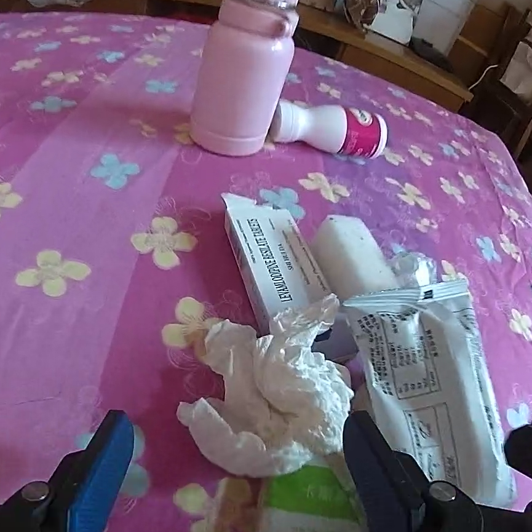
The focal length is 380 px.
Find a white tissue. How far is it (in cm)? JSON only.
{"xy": [282, 414], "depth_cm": 14.3}
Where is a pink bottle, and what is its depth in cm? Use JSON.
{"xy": [248, 51], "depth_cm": 21.4}
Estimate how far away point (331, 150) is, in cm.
32.6
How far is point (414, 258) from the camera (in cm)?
20.8
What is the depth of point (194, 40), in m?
0.457
